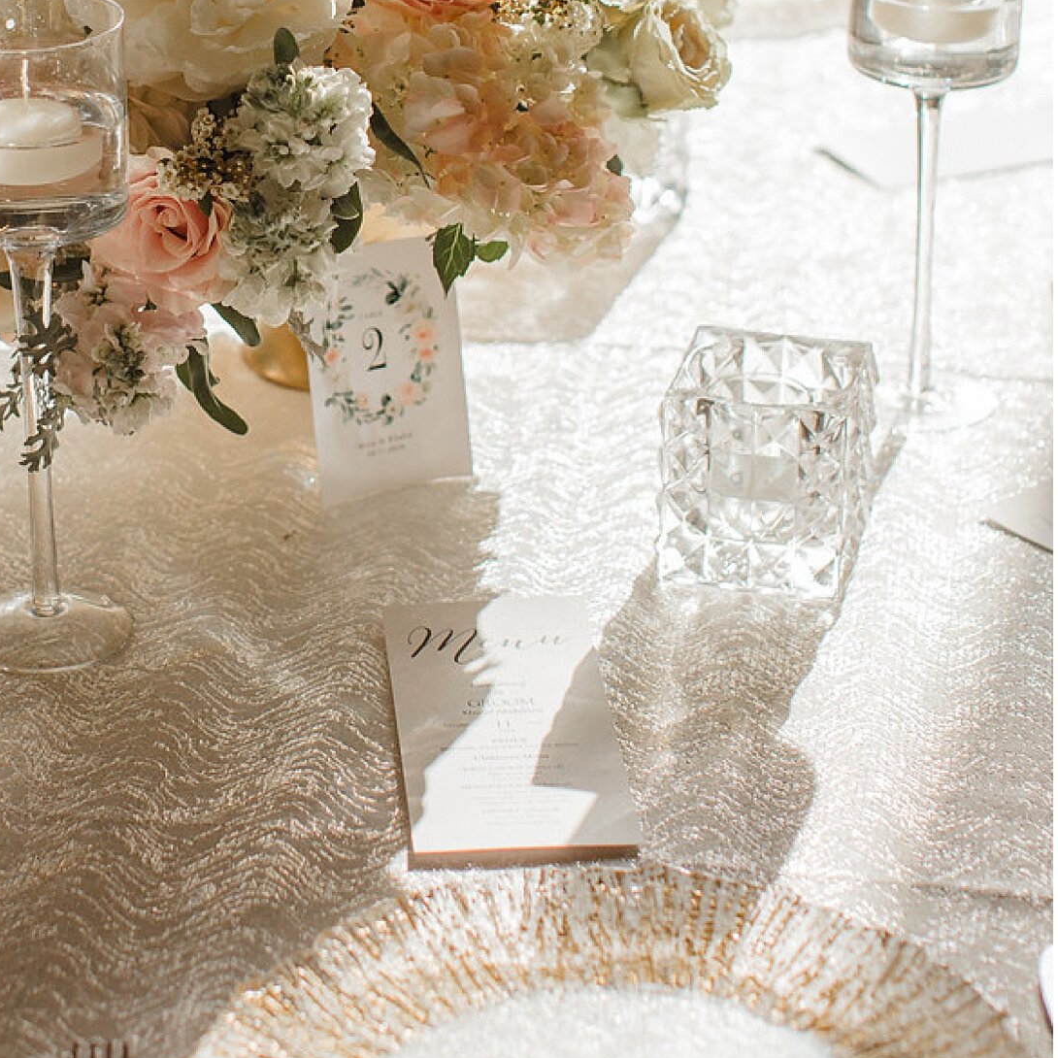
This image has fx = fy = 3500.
Query: How much jaw opening does the crystal cut votive holder located at (767, 463) require? Roughly is fine.
Result: about 0.1 metres
Query: What is the distance between the camera and the crystal cut votive holder located at (767, 463)? Roughly is fine.
Result: about 1.6 metres
